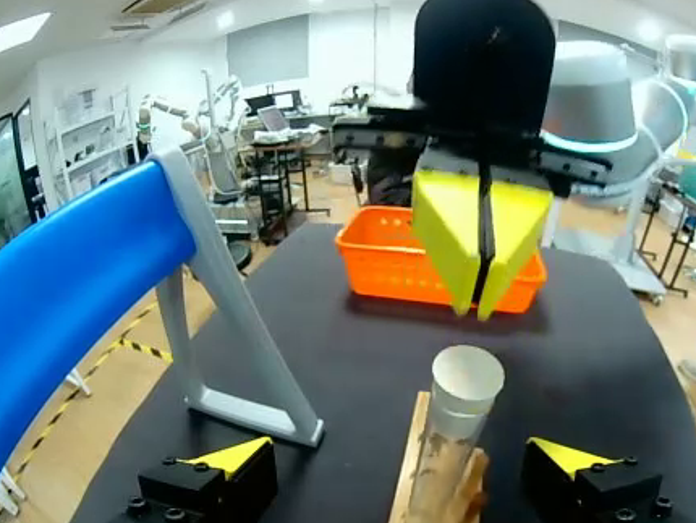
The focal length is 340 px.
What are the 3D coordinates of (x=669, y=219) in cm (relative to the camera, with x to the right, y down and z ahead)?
(396.3, -76.6, 291.7)

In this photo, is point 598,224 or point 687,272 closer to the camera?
point 687,272

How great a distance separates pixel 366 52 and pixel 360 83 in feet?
1.722

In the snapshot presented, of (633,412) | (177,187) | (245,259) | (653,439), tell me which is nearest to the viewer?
(177,187)

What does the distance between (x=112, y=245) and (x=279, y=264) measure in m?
0.461

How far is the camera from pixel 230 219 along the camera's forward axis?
2.587 metres

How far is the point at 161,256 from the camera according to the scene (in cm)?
18.4

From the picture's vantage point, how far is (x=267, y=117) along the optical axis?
2.377 metres

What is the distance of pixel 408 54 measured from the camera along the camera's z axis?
14.526 ft

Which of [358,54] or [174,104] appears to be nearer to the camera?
[174,104]

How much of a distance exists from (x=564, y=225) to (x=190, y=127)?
10.825 feet

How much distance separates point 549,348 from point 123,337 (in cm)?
212.7

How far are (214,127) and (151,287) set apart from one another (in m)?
2.910

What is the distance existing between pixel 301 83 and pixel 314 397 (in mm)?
5763

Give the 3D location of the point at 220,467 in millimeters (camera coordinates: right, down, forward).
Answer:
(-35, 51, 74)

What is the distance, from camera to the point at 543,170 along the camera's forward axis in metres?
0.144

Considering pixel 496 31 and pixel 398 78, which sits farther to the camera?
pixel 398 78

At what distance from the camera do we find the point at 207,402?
33.1 cm

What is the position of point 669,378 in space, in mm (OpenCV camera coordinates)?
(436, 141, 295)

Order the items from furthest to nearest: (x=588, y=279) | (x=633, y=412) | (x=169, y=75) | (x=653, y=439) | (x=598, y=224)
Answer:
(x=169, y=75)
(x=598, y=224)
(x=588, y=279)
(x=633, y=412)
(x=653, y=439)

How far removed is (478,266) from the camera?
0.288ft

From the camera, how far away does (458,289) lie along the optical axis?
9.4 centimetres

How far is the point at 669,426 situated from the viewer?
23.3 centimetres
